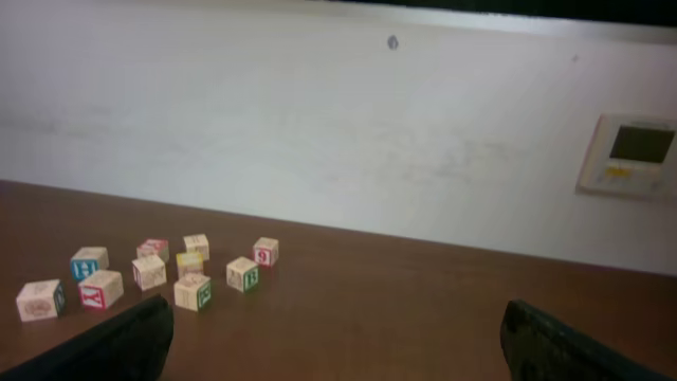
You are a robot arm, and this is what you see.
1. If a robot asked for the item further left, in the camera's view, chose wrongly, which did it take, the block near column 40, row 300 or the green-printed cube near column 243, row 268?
the green-printed cube
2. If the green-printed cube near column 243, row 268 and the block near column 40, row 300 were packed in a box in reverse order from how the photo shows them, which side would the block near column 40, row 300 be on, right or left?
right
